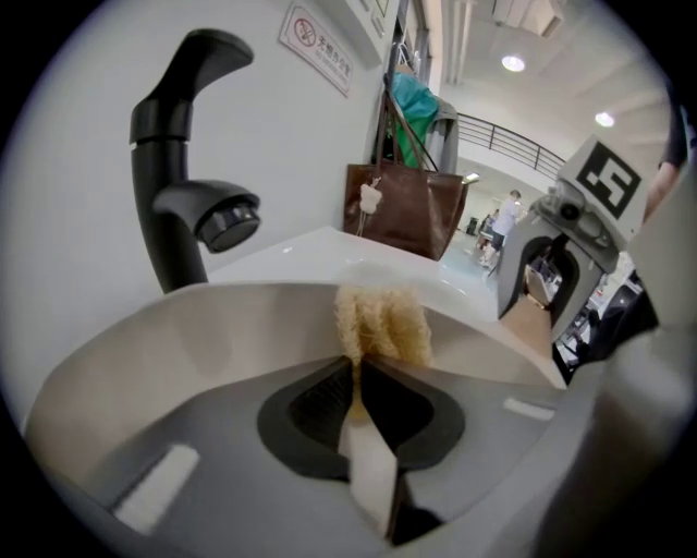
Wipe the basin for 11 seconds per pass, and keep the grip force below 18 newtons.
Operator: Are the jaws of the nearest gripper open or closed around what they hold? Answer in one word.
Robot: Closed
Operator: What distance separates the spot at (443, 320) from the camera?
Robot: 112 millimeters
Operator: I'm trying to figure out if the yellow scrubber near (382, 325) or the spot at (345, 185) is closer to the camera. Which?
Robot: the yellow scrubber near (382, 325)
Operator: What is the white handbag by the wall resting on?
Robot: The handbag is actually brown, and it appears to rest on the white surface beyond the basin.
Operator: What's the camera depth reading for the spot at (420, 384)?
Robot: 65 millimeters
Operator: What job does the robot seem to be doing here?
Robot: Scrubbing a sink
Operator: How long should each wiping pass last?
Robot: 11 seconds
